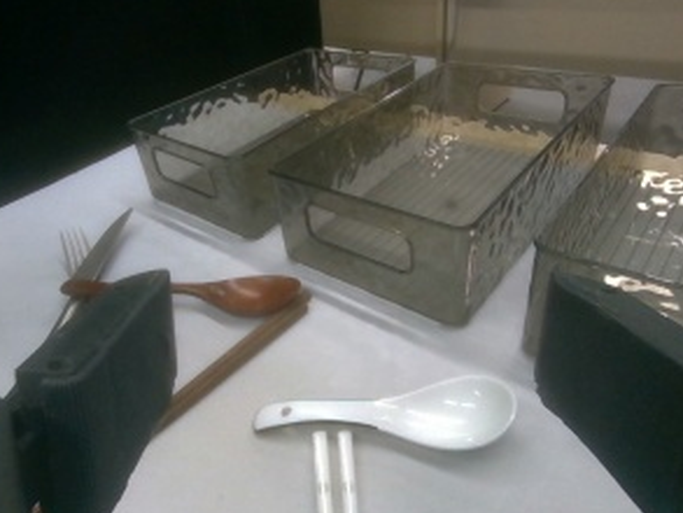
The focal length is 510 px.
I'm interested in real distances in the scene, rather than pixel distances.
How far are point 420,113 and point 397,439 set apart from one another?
0.34m

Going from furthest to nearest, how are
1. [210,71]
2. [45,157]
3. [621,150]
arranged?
[210,71] → [45,157] → [621,150]

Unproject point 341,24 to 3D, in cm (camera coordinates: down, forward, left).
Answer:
(-40.1, 88.2, 0.1)

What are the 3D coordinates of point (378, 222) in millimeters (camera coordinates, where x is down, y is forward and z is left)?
(-20, 307, -22)

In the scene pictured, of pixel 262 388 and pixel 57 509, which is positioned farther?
pixel 262 388

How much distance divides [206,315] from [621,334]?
303 mm

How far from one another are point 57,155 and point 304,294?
2.832 feet

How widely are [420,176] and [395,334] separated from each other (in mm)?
202

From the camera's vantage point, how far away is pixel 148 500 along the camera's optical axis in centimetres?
24.3

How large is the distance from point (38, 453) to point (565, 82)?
485 mm

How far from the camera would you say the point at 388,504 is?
234 mm

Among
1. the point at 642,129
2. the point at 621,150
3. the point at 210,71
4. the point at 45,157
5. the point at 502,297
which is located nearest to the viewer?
the point at 502,297

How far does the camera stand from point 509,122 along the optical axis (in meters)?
0.50

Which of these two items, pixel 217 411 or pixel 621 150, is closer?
pixel 217 411

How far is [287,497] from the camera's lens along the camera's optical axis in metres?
0.24

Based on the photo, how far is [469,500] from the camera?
0.763 ft

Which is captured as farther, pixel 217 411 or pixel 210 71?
pixel 210 71

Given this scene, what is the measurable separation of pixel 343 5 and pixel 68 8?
48.8 cm

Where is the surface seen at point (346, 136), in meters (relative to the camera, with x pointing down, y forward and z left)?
(-0.098, 0.418, -0.003)

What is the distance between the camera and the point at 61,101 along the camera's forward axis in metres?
0.93

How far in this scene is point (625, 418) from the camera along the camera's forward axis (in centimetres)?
7.9

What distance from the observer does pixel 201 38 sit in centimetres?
102.8

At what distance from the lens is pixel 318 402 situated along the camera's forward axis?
268mm
